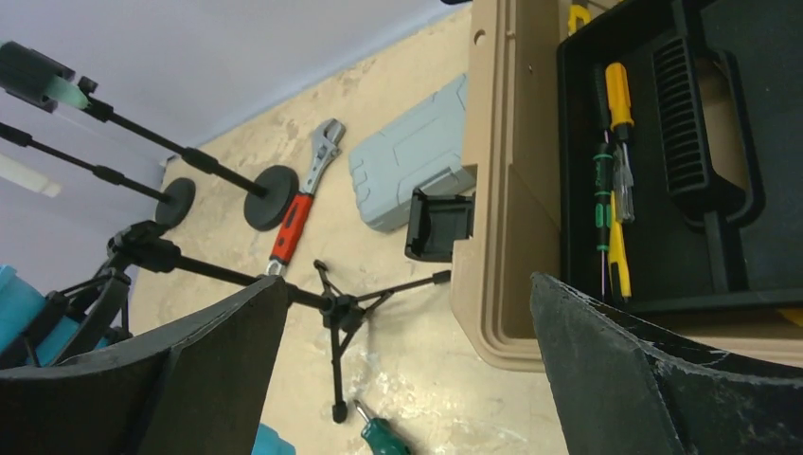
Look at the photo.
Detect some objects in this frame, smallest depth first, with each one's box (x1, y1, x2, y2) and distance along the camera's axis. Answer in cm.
1. beige plastic toolbox: [451, 0, 803, 371]; 25.9 cm
2. black tripod: [104, 221, 451, 423]; 26.3 cm
3. black plastic latch: [405, 189, 474, 263]; 29.6 cm
4. black tool tray: [558, 0, 803, 314]; 29.9 cm
5. yellow screwdriver: [608, 194, 632, 300]; 33.0 cm
6. green screwdriver: [594, 143, 614, 301]; 36.0 cm
7. yellow screwdriver: [605, 63, 634, 223]; 37.6 cm
8. black tripod: [0, 42, 298, 230]; 37.6 cm
9. gray plastic case: [348, 74, 475, 232]; 45.6 cm
10. red adjustable wrench: [266, 118, 346, 275]; 61.2 cm
11. black round base stand: [244, 165, 298, 231]; 62.8 cm
12. black tripod: [0, 122, 196, 228]; 79.4 cm
13. black round base stand: [154, 177, 196, 228]; 79.5 cm

